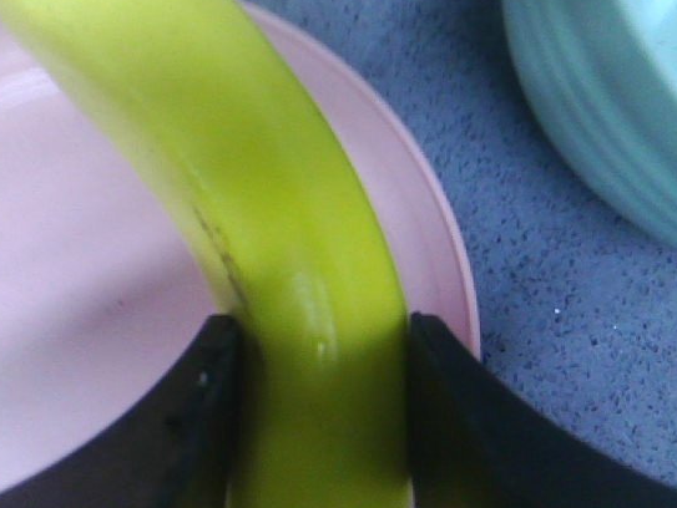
What's the distance to the spot at (614, 482) from the camera position?
(1) 5 in
(2) 3 in
2

how far away is the spot at (178, 176) from the camera in this shot
(1) 4 in
(2) 19 in
(3) 2 in
(4) 9 in
1

Tell me how far into the scene the spot at (503, 76) sits, measured from the camera.
(1) 4 in
(2) 9 in
2

What's the depth of the spot at (223, 177) in this frame?
(1) 4 in
(2) 7 in
1

Is the spot at (403, 191) more distant from the camera than 4.3 in?
(1) Yes
(2) No
1

Depth reading at the spot at (131, 365)?
(1) 7 in
(2) 23 in
(3) 11 in
(4) 16 in
1

